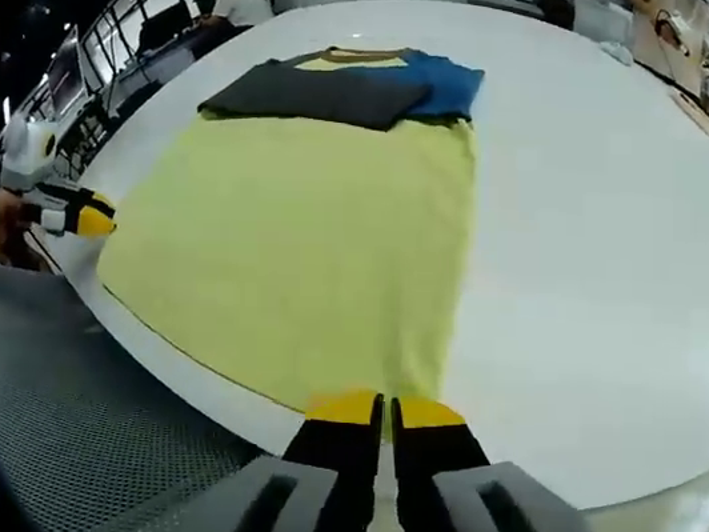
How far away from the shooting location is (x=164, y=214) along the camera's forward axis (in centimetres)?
22.1

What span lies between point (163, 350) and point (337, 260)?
0.458 ft

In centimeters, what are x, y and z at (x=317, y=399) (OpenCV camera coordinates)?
(-2.0, 6.7, 13.1)

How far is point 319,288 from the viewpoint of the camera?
0.160 m

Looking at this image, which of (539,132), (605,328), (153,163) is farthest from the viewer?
(153,163)

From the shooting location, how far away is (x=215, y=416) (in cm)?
13.3

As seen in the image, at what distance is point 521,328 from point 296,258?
5.43 inches

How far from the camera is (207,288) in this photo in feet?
0.567

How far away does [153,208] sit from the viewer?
229 millimetres

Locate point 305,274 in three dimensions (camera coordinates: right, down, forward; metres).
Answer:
(-0.029, 0.005, 0.166)

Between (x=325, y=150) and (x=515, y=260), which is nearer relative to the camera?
(x=515, y=260)

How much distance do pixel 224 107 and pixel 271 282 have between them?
0.259m

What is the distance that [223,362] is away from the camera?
148 mm

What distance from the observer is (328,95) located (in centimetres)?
26.0

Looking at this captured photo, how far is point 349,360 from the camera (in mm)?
138

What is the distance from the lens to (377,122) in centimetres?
22.1

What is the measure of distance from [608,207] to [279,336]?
259 mm

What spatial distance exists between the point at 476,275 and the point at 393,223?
0.060m

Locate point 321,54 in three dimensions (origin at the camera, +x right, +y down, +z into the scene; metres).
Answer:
(-0.058, -0.323, 0.340)

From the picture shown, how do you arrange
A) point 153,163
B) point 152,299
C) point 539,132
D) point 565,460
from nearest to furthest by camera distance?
point 565,460
point 152,299
point 539,132
point 153,163

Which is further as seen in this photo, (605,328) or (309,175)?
(309,175)

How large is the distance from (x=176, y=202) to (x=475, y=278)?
0.852 feet

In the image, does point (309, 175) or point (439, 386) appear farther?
point (309, 175)
